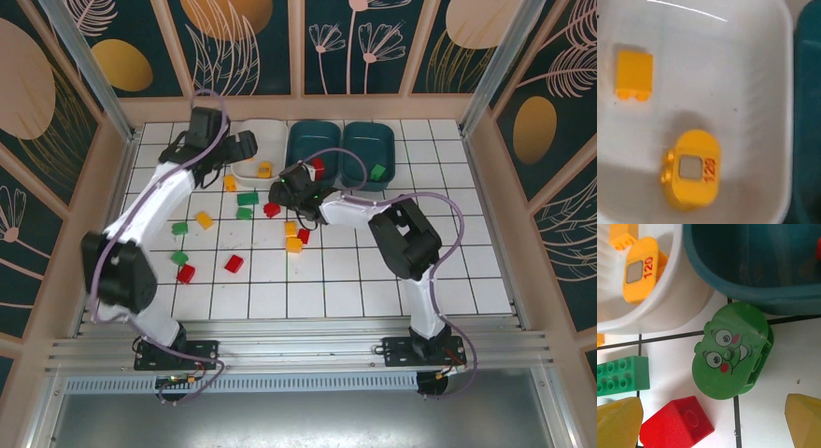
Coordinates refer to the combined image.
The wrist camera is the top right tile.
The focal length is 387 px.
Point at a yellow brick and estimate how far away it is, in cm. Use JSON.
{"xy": [633, 72], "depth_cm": 33.6}
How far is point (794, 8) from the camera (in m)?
0.443
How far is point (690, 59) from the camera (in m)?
0.377
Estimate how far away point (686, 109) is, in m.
0.358
